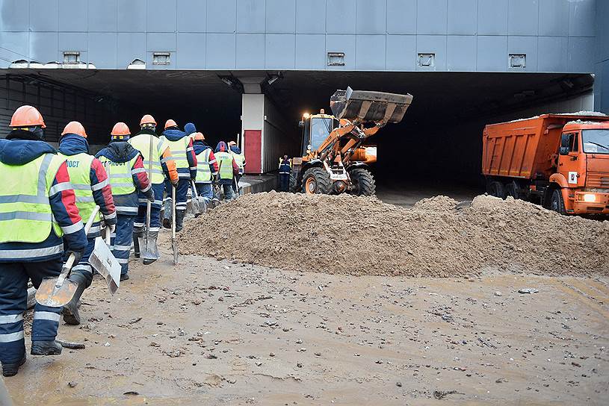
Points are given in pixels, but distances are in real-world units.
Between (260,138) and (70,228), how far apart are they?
21.8 m

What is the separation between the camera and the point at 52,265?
15.2 ft

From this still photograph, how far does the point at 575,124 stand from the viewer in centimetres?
1440

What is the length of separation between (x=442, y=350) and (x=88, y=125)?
30.2 meters

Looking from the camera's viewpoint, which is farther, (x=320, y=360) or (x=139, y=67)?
(x=139, y=67)

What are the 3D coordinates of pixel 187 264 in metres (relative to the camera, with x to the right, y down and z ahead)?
(-1.80, 0.95, 8.95)

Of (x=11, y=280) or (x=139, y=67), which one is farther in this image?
(x=139, y=67)

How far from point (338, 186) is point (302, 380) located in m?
12.7

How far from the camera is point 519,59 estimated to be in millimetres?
22422

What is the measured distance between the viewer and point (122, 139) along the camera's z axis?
7715mm

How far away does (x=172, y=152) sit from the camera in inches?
424

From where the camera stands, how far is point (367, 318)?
21.5 ft

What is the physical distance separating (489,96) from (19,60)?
21880 millimetres

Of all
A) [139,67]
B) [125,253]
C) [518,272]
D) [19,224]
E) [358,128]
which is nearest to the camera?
[19,224]

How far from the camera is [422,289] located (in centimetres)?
798

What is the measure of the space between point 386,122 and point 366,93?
118 centimetres

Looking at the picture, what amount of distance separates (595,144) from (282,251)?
903cm

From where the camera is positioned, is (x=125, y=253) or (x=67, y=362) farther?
(x=125, y=253)

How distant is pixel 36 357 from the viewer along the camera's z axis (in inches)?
193

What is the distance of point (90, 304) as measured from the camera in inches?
260

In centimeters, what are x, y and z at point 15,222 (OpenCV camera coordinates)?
(-220, 14, 441)

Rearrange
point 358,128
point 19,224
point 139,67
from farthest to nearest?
point 139,67, point 358,128, point 19,224

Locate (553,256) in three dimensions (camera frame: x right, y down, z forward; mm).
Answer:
(4141, 889, 9648)
